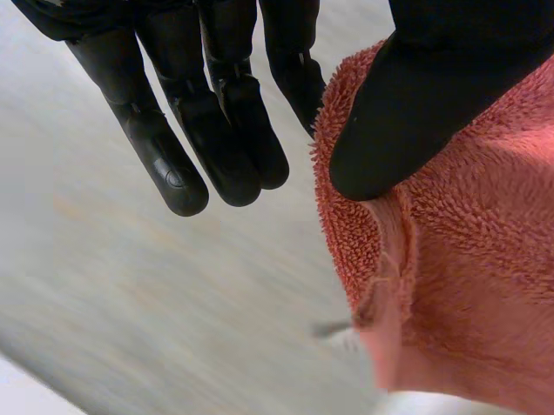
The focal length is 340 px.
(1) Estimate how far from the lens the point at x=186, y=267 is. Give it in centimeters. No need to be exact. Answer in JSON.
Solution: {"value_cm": 53}
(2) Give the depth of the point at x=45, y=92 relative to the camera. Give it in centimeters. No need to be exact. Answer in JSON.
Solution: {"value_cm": 55}
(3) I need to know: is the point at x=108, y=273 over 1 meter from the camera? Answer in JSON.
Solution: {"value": false}
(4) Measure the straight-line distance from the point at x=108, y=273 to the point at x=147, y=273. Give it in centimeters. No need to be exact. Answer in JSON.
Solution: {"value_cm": 6}
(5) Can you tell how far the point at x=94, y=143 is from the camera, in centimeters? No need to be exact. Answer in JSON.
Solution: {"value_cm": 54}
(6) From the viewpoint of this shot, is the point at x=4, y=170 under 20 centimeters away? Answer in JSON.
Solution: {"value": false}
